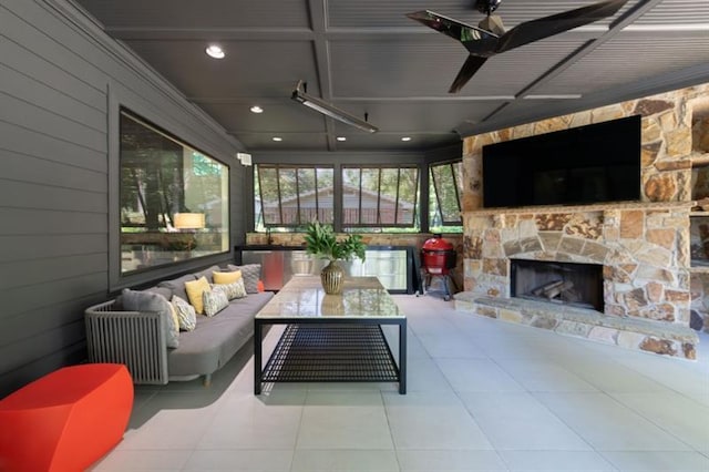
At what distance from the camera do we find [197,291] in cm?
330

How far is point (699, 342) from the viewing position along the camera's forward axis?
338 cm

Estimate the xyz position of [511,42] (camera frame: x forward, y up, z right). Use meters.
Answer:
(2.03, 1.30, 1.06)

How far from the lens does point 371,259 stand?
5.92 metres

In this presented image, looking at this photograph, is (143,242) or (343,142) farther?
(343,142)

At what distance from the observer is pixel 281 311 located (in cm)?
251

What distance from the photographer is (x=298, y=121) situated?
14.4ft

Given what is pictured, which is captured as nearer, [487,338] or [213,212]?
[487,338]

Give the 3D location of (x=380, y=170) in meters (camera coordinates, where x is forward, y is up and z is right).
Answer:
(6.40, 1.40, 0.55)

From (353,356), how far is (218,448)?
1439 mm

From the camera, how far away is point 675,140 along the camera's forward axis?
10.7ft

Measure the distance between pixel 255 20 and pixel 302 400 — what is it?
290 cm

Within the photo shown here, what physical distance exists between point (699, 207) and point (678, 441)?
2958 millimetres

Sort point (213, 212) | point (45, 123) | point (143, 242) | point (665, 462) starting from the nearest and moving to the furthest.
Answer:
point (665, 462), point (45, 123), point (143, 242), point (213, 212)

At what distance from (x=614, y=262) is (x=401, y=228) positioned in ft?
11.8

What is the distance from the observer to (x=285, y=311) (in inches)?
99.1

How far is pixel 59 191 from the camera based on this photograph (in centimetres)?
214

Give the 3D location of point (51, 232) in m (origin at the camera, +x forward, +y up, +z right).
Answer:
(2.09, 0.03, -2.10)

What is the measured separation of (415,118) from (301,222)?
327cm

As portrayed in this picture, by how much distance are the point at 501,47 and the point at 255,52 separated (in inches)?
79.0

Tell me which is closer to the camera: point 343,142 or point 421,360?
point 421,360

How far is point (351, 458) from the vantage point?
1.73 metres

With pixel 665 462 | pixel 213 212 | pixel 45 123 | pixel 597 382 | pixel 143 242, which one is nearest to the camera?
pixel 665 462
